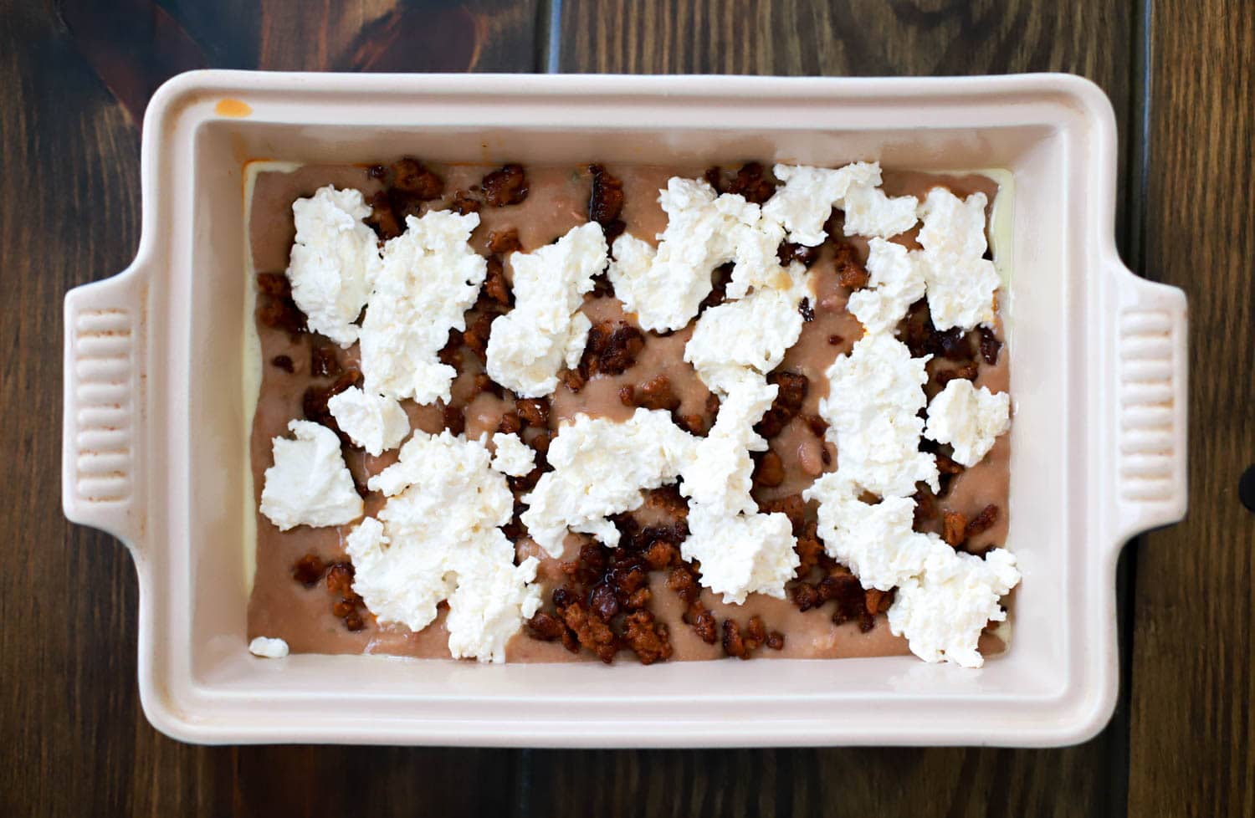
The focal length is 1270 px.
The real-world width of the rectangular baking dish seen at column 921, row 125 is close to 9in.
Edge to edge, the ridged handle grip seen at column 105, row 404 spans 1in.
The length of the white cheese crumble seen at column 446, row 549 is about 3in.
The white cheese crumble seen at column 446, row 549 has a width of 2in.
